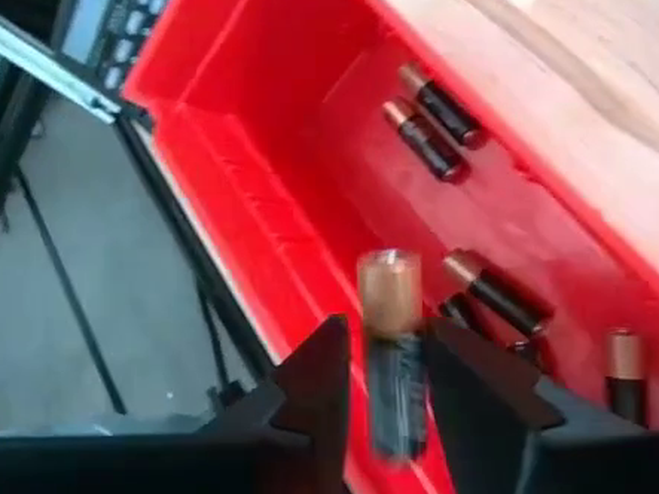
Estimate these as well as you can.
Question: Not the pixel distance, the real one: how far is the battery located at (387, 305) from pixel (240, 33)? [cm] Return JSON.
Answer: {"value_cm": 17}

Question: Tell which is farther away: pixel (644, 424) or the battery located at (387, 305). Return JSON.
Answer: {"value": "pixel (644, 424)"}

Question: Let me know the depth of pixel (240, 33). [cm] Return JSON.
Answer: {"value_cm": 22}

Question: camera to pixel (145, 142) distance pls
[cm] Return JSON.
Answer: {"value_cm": 37}

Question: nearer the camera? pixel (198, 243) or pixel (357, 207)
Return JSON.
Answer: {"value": "pixel (357, 207)"}

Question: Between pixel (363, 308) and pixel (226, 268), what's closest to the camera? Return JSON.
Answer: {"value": "pixel (363, 308)"}

